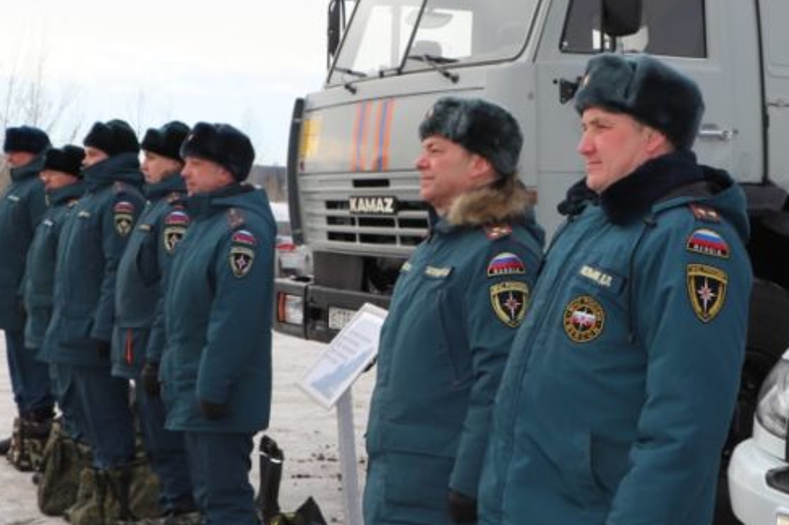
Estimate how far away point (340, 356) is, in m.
4.121
